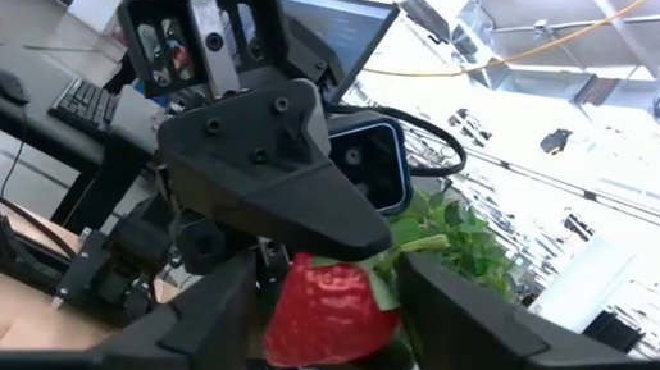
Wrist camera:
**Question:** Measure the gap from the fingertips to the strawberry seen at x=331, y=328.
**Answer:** approx. 0.6 in

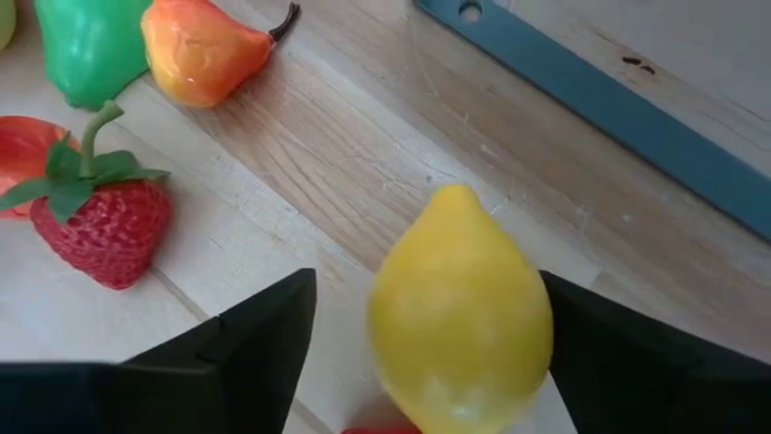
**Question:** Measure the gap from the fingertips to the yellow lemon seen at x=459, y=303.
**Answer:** approx. 1.2 in

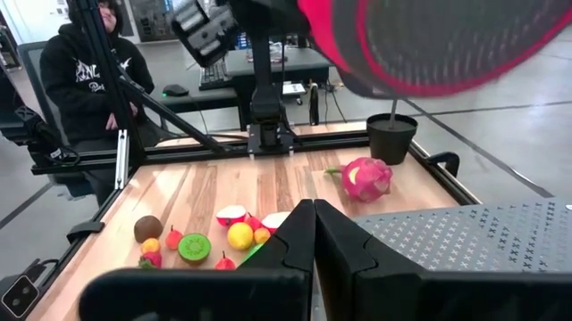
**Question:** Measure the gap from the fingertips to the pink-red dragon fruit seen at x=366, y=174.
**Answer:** approx. 17.6 in

